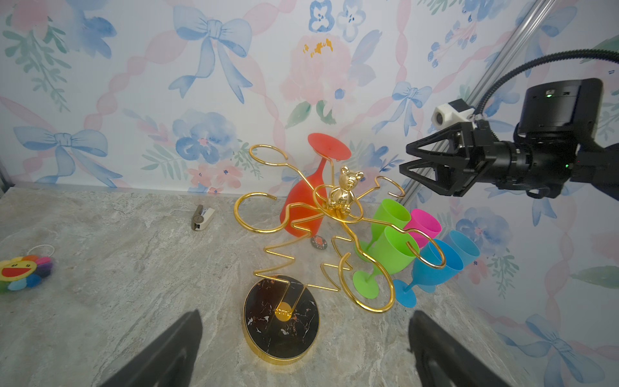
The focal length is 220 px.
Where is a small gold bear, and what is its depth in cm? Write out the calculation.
Location: (340, 196)
Edge pixels: (337, 210), (351, 171)
Size in the image = sqrt((351 - 337)^2 + (210 - 171)^2) = 41 px
True size: about 4.6 cm
Depth = focal length * true size / size in the image = 220 * 4.6 / 41 = 24.7 cm
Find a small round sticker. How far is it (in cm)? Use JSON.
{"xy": [319, 242], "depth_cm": 61.7}
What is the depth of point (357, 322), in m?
0.485
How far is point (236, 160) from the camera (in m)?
0.618
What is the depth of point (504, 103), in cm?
66.9
